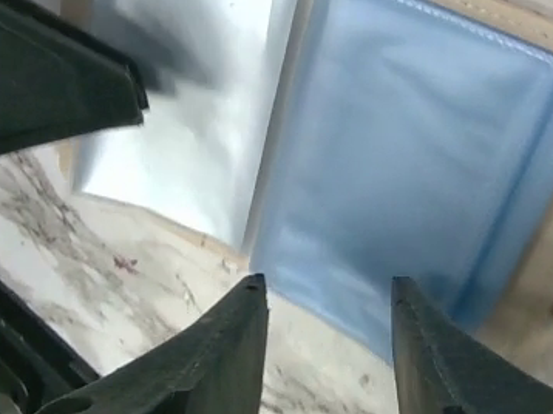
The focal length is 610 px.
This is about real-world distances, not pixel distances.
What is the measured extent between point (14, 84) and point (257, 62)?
0.058m

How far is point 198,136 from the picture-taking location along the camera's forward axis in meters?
0.182

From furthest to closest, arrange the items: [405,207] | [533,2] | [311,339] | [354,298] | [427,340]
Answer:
1. [311,339]
2. [354,298]
3. [405,207]
4. [533,2]
5. [427,340]

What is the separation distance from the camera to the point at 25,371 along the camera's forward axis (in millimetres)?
335

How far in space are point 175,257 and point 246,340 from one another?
0.363 feet

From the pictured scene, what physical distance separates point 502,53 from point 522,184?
2.8cm

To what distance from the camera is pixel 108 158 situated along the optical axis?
0.679 ft

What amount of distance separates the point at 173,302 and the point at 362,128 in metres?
0.122

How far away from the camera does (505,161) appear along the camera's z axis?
12.5 centimetres

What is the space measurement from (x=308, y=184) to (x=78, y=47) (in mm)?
65

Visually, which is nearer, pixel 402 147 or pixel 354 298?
pixel 402 147

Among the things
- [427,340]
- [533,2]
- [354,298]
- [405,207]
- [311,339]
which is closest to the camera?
[427,340]

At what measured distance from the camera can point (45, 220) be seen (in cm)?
27.2

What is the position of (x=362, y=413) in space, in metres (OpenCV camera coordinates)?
(0.028, 0.067, 0.194)

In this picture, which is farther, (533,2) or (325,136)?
(325,136)

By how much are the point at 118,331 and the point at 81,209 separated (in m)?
0.056

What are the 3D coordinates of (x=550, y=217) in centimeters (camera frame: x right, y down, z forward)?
(6.2, 0.2, 13.1)

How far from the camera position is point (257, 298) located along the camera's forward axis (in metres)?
0.133

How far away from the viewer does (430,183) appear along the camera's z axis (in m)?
0.138

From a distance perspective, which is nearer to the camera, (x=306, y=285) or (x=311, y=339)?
(x=306, y=285)

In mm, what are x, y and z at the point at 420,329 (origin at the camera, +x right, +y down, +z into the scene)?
(25, 21, 103)

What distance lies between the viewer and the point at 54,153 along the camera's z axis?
249 mm

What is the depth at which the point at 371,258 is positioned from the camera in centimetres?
15.7
